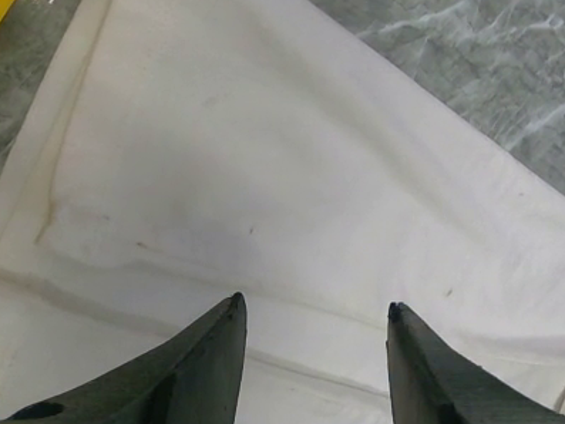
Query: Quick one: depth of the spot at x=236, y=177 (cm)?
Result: 24.5 centimeters
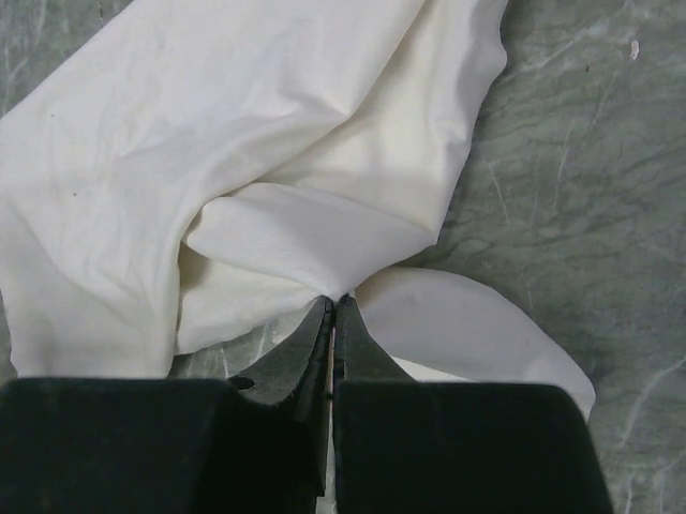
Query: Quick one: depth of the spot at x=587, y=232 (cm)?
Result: 21.6 centimeters
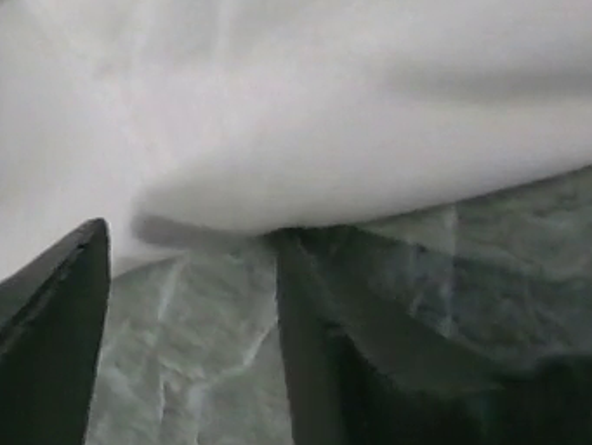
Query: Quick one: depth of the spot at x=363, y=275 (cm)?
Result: 14.8 centimeters
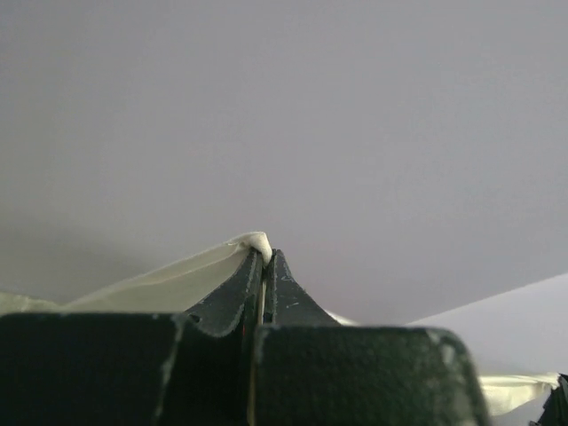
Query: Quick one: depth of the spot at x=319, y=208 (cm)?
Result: 42.7 centimeters
